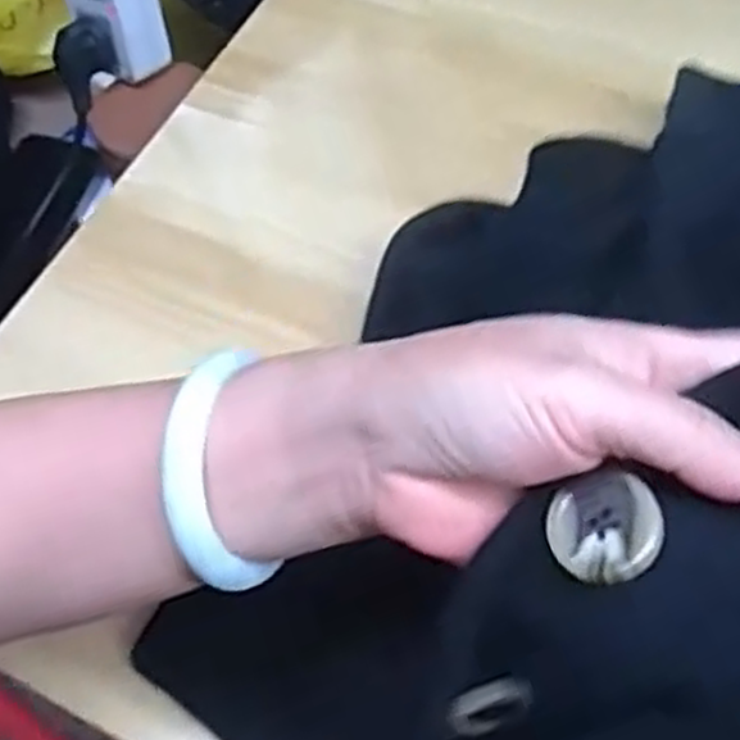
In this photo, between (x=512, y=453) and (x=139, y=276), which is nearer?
(x=512, y=453)

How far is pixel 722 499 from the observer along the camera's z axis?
0.753ft

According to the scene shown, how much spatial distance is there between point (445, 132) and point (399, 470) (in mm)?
343

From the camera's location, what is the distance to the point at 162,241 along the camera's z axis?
0.541m

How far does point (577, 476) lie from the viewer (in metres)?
0.243

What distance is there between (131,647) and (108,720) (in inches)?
1.12

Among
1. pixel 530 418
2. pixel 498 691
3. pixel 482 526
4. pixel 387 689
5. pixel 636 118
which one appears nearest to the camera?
pixel 530 418

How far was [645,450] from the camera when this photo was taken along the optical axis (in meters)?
0.230

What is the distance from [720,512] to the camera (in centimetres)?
23.4

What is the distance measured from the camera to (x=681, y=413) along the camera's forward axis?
23.1 cm

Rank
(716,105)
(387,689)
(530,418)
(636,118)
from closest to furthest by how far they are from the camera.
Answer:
(530,418)
(387,689)
(716,105)
(636,118)

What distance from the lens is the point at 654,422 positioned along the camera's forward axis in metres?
0.229

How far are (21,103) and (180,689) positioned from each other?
61.2cm

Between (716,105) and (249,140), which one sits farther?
(249,140)

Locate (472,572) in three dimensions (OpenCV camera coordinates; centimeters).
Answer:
(2.6, 5.0, 25.7)

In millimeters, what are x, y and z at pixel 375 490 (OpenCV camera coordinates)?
(1, 30, 260)

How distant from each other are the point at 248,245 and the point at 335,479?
30.4cm

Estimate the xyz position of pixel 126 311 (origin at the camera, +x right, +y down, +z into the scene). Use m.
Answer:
(-0.131, -0.032, 0.532)

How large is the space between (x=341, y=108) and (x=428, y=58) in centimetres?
6.3

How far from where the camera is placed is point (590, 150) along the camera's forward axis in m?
0.443

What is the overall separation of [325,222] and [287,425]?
0.946ft

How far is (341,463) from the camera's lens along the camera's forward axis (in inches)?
10.24

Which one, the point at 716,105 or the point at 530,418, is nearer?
the point at 530,418
